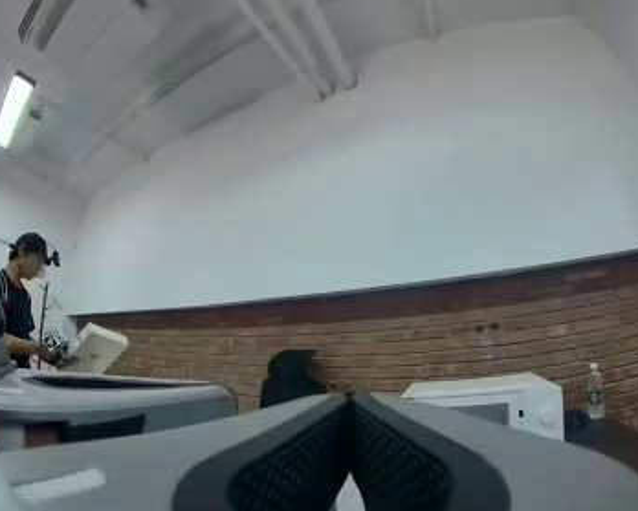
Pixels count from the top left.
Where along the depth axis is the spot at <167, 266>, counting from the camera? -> 207 cm
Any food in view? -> Nope
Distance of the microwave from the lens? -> 62 cm
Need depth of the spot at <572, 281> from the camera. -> 96 cm
